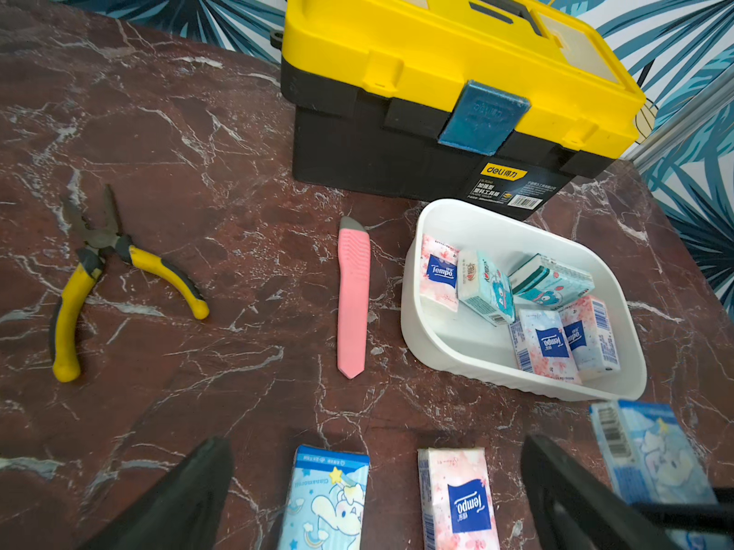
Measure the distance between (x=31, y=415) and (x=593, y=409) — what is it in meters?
0.365

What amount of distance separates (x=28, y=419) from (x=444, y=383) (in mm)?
307

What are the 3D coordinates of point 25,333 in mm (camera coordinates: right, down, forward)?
(-241, 39, 224)

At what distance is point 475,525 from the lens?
22.0 cm

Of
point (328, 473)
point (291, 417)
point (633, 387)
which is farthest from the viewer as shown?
point (633, 387)

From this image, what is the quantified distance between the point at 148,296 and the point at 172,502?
0.233 meters

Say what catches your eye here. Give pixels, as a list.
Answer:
- white box (522, 380)

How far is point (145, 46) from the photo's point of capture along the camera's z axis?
38.7 cm

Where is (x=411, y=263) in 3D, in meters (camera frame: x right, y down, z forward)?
(0.042, -0.010, 0.289)

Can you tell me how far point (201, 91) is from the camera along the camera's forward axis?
1.246ft

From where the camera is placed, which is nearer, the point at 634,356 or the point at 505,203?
the point at 634,356

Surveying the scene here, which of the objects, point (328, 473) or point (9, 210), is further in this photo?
point (9, 210)

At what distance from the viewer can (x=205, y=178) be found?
0.325 metres

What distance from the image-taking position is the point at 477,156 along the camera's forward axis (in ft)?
1.091

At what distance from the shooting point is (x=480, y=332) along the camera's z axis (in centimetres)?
33.0

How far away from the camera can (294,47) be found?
0.226 meters

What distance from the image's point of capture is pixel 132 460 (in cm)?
20.9

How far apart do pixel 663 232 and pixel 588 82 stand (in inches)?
17.87
